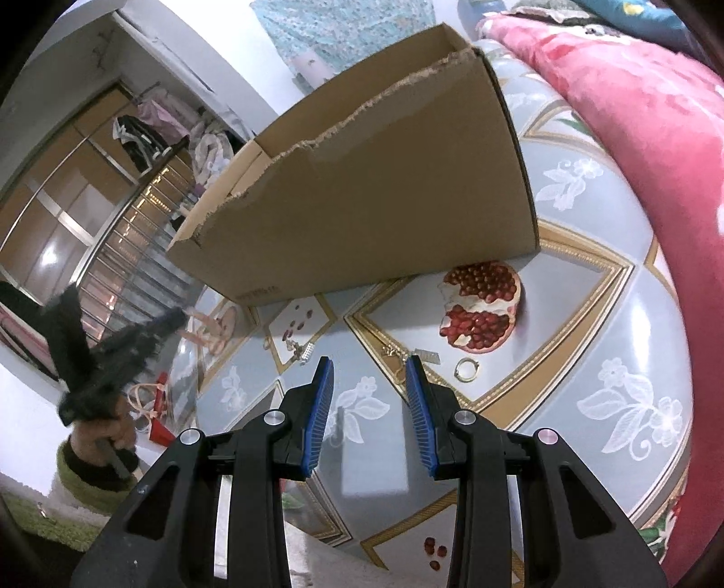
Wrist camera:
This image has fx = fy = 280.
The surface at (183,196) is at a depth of 71.9in.
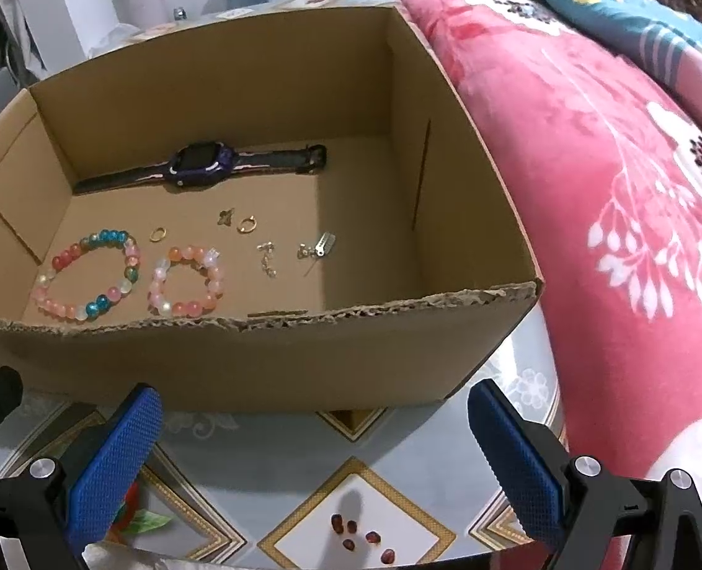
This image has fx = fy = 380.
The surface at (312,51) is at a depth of 8.5in.
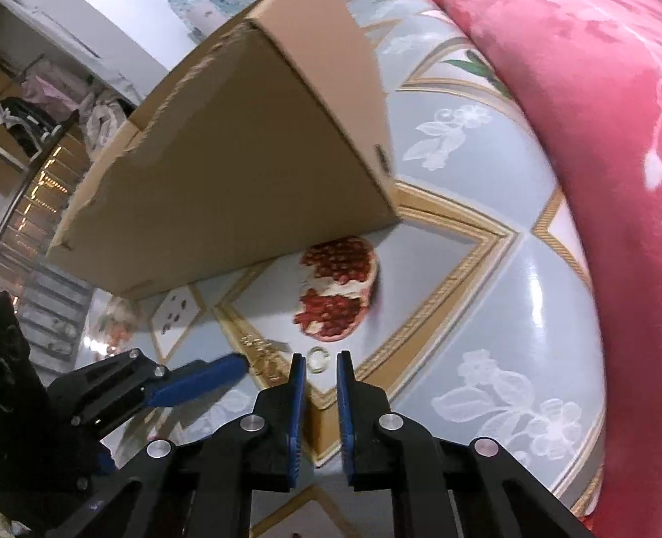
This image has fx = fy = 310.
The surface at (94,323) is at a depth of 13.0in.
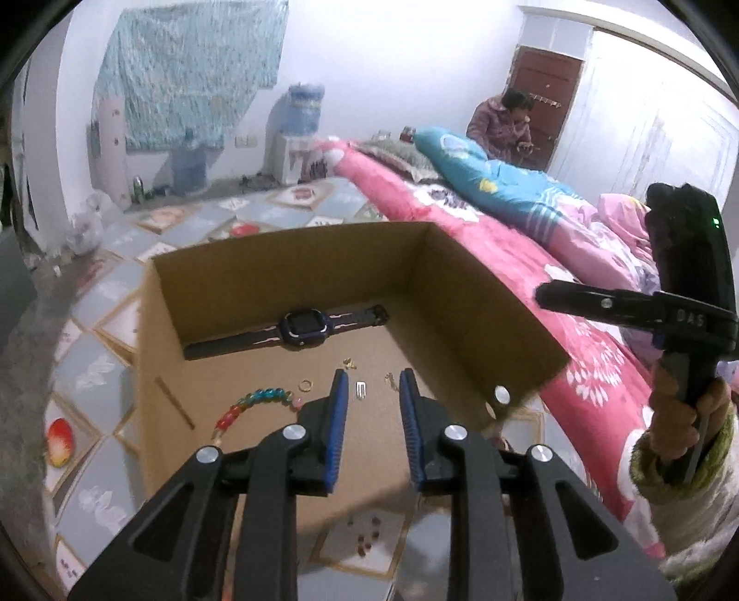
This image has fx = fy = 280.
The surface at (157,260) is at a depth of 7.4in.
